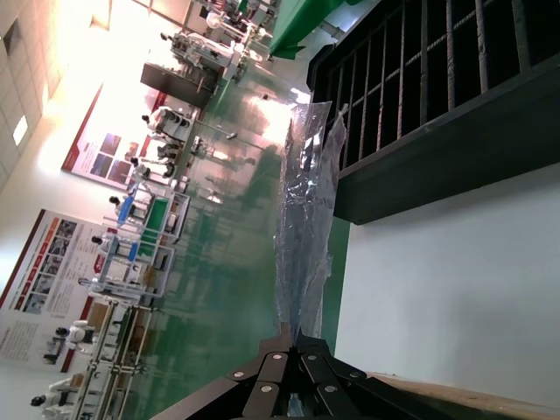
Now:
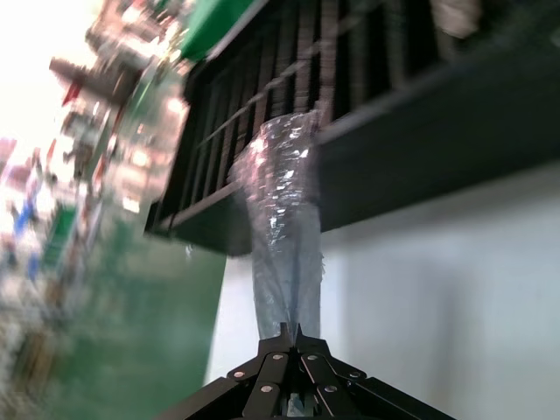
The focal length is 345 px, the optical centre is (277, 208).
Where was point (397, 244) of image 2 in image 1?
[544, 199]
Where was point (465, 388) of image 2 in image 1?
out of view
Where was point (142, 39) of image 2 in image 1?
[220, 42]
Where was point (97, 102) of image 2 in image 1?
[182, 105]
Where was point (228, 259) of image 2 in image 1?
[352, 228]
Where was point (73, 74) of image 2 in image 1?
[162, 77]
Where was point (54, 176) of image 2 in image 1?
[148, 170]
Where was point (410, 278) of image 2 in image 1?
out of view
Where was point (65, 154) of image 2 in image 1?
[159, 149]
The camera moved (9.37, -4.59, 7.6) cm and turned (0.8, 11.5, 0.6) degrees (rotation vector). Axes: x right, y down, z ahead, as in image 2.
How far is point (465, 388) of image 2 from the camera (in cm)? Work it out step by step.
Match in image 1: out of view, so can't triangulate
Depth by eye ≈ 27.3 cm
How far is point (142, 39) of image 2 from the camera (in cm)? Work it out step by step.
Match in image 1: (220, 42)
Lens distortion: small
With the camera's turn undone = (220, 42) rotated by (-0.8, -11.5, -0.6) degrees = (144, 40)
Disparity in x = 144 − 142 = 2 px, too small to triangulate
Depth by eye ≈ 564.0 cm
